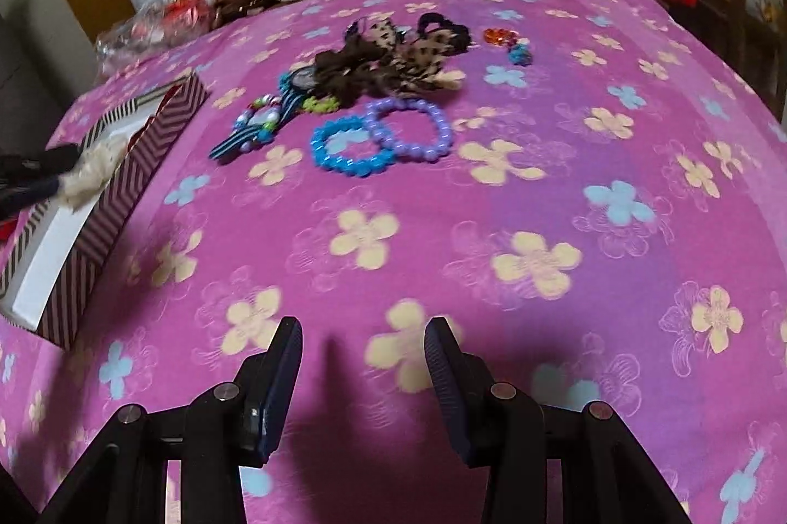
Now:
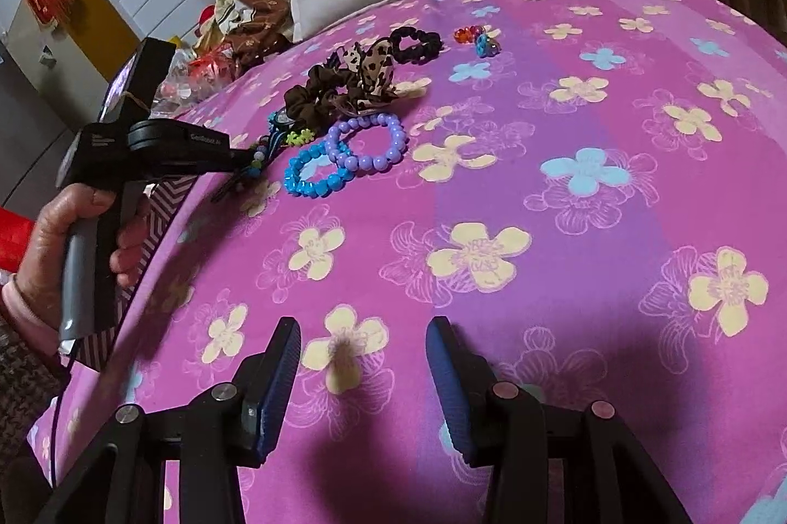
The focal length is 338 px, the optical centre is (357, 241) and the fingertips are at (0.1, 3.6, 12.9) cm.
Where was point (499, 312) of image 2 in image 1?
[560, 318]
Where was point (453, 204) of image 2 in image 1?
[509, 211]
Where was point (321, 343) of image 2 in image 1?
[386, 340]
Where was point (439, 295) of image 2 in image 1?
[507, 299]
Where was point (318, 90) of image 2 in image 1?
[353, 60]
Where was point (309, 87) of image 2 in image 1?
[344, 56]
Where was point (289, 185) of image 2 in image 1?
[319, 157]
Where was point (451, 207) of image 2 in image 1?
[508, 214]
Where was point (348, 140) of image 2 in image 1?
[381, 119]
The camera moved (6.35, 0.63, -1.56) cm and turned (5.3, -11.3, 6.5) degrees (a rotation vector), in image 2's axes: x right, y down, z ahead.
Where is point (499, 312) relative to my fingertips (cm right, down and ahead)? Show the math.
Same point in image 1: (560, 318)
Lens distortion: too large to triangulate
Depth ≈ 12.1 cm
Right of the camera ≈ 5.5 cm
Down from the camera ≈ 2.8 cm
From the fingertips = (right, down, depth) - fingertips = (5.5, 2.8, 12.1) - (0.1, 3.6, 12.9) = (5.4, -0.8, -0.8) cm
Would closing now pinch that exact spot? no
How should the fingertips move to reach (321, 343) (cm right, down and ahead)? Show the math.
Same point in image 1: (386, 340)
Lens distortion: small
With the camera's turn undone = (386, 340) rotated by (-5.3, 11.3, -6.5) degrees = (471, 372)
Shift in x = 471 - 321 = 150 px
Pixels from centre = 471 - 357 = 114 px
Depth = (focal length × move right - pixels from centre × move ahead) / shift = (338 × 6.35 - 114 × (-1.56)) / 150 = (2146.3 - (-177.84)) / 150 = 2324.14 / 150 = 15.5 cm
Right of the camera ≈ -1.7 cm
Down from the camera ≈ 4.9 cm
From the fingertips = (right, down, depth) - fingertips = (-1.7, 4.9, 15.5) - (0.1, 3.6, 12.9) = (-1.8, 1.3, 2.6) cm
Would closing now pinch that exact spot? no
